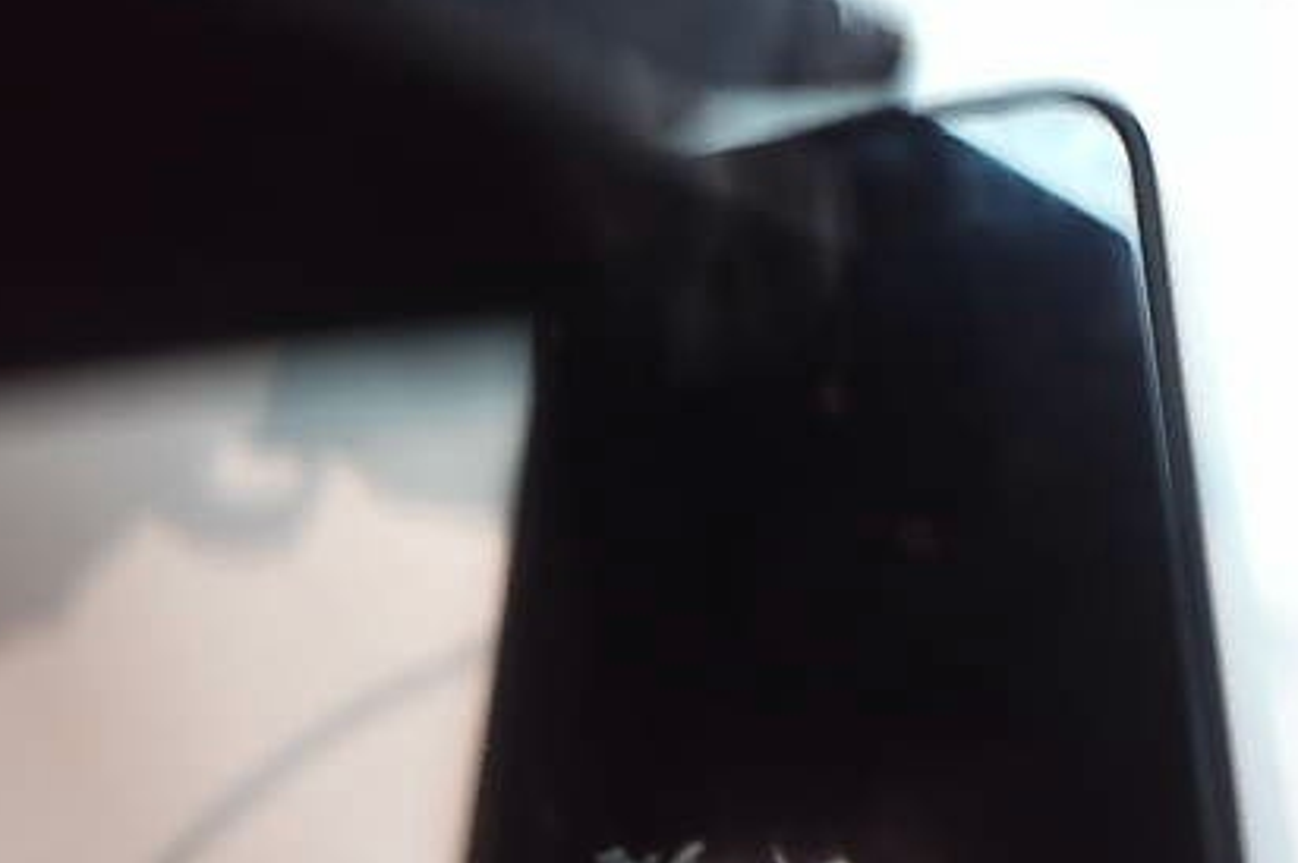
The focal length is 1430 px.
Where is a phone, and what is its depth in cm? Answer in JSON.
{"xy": [858, 792], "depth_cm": 14.7}
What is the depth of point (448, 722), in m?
0.176
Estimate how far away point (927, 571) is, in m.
0.156
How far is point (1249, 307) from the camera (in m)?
0.168
